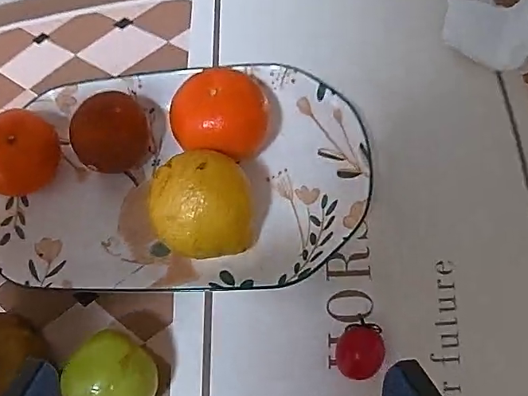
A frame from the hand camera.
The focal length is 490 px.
Suppose the green apple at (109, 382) leans over sideways onto the lemon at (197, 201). Which side of the green apple should be propped, right or left, camera's view?
Options: right | left
right
If the photo is flipped horizontally, on which side of the lemon would the green apple appear: right or left?
Options: right | left
right
